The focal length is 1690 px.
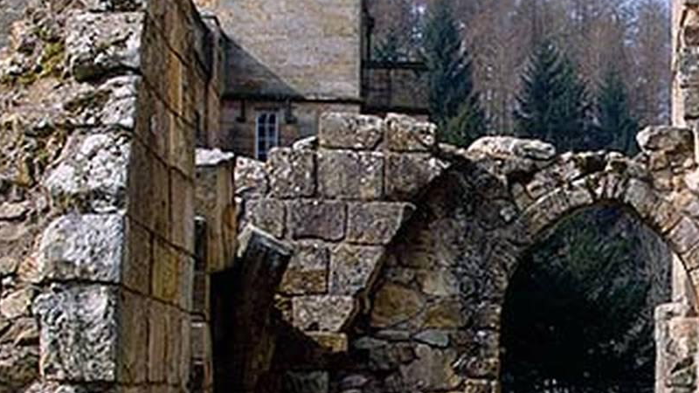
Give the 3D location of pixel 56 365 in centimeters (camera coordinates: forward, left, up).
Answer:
(600, 103, -59)

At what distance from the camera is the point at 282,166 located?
1111cm

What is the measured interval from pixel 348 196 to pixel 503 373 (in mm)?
15260

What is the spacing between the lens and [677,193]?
1130 centimetres

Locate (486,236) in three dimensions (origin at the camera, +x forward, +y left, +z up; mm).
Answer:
(11292, -919, -267)

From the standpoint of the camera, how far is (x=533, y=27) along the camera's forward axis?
5243cm

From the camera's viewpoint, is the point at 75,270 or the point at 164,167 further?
the point at 164,167

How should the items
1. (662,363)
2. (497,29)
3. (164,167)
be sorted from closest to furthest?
(164,167) < (662,363) < (497,29)

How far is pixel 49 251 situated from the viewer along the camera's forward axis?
6046 mm

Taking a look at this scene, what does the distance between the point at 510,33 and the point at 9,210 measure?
46851 mm

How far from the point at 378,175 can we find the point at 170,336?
12.4 feet

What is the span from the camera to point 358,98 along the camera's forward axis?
23.0 meters

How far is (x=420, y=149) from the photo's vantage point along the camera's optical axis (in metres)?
11.1

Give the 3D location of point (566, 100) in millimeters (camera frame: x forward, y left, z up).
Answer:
(39339, -5098, 2247)

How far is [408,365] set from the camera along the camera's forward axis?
1117cm

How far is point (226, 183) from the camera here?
918cm

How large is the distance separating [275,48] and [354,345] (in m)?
12.5

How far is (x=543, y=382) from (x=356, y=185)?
15.5 metres

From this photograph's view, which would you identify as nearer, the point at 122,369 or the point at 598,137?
the point at 122,369

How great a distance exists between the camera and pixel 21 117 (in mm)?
6648

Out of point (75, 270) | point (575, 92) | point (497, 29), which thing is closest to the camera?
point (75, 270)

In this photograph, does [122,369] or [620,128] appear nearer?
[122,369]

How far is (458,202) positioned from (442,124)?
1861 cm
